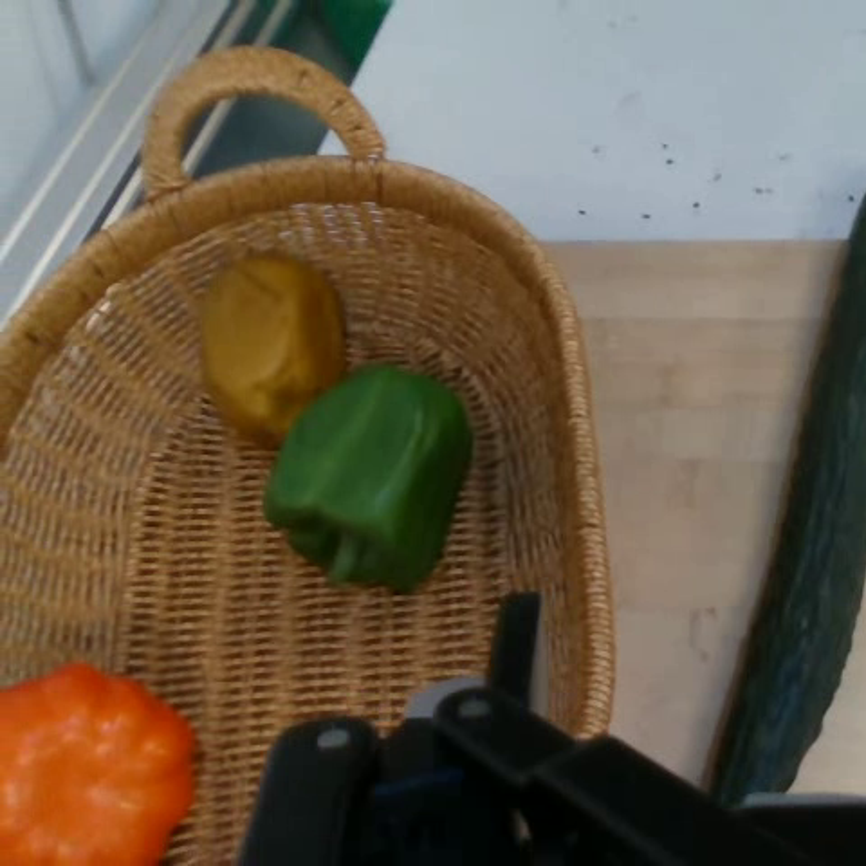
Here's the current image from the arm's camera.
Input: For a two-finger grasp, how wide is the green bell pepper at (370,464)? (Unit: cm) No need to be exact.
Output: Close to 7 centimeters.
